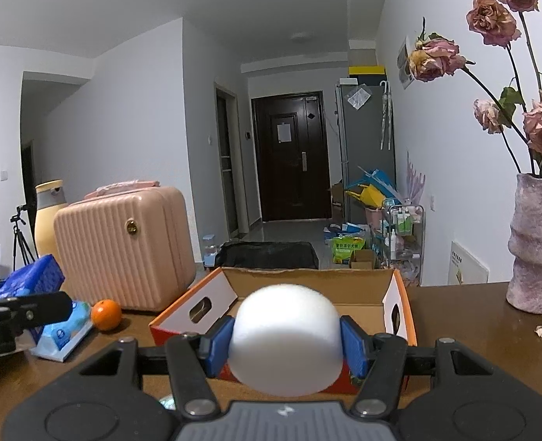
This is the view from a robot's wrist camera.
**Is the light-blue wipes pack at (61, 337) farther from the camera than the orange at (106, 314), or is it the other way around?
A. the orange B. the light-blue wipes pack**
A

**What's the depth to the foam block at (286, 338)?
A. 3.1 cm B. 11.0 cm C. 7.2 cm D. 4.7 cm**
B

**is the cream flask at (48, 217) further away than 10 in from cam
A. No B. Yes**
B

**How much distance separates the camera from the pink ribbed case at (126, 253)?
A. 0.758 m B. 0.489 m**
B

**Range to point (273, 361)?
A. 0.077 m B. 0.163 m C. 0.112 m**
C

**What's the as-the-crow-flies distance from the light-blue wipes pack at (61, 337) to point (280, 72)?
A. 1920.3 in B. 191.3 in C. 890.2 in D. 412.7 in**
B

